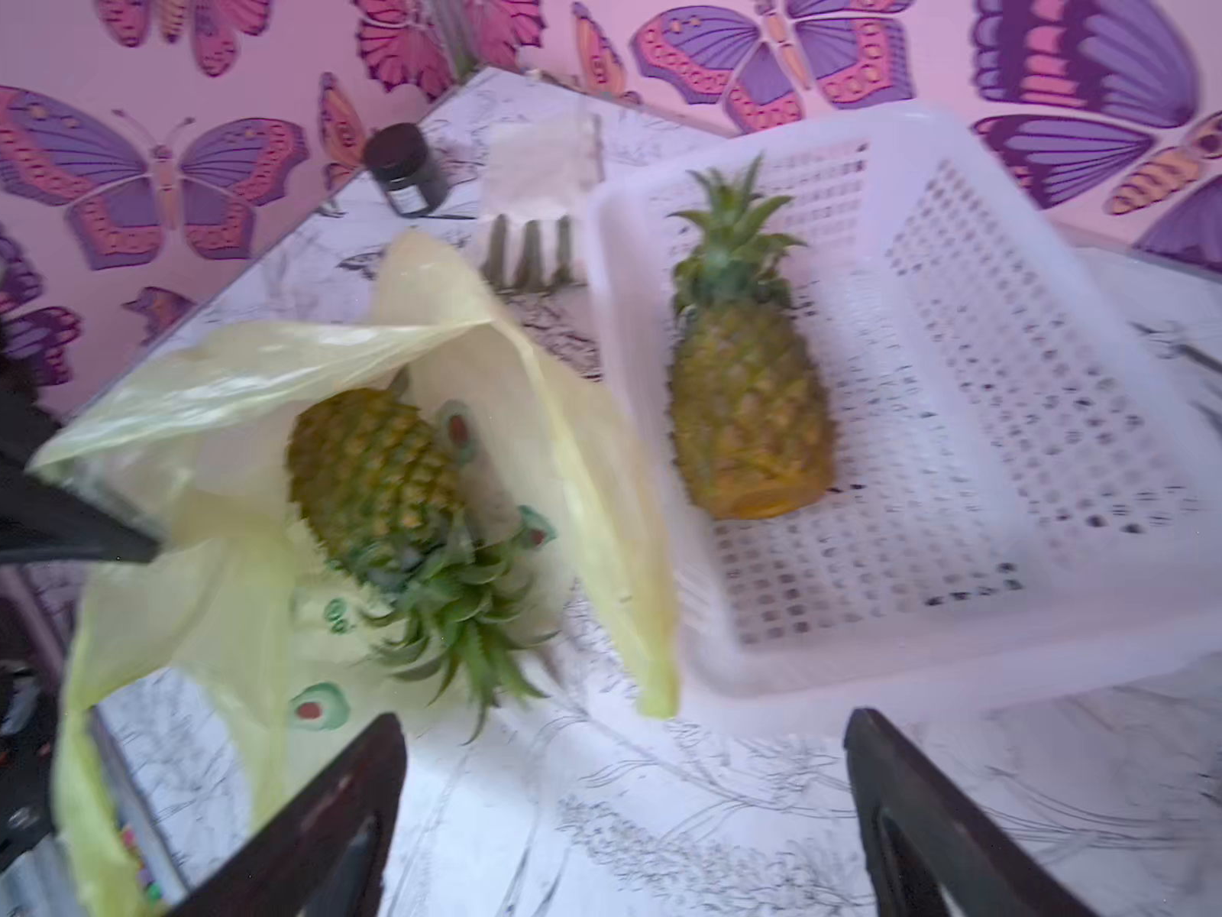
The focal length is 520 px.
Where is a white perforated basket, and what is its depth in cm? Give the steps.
Pixel: (1041, 542)
Endpoints: (867, 111), (1002, 704)
Span in the image = √((1002 - 867)² + (704 - 111)²) = 608 px
Physical span ≈ 35.2 cm
Depth = focal length · physical span / span in the image = 520 · 35.2 / 608 = 30.1 cm
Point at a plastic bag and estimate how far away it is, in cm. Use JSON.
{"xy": [236, 609], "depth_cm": 26.0}
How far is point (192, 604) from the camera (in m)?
0.24
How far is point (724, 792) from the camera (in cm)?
29.0
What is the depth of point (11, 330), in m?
0.51
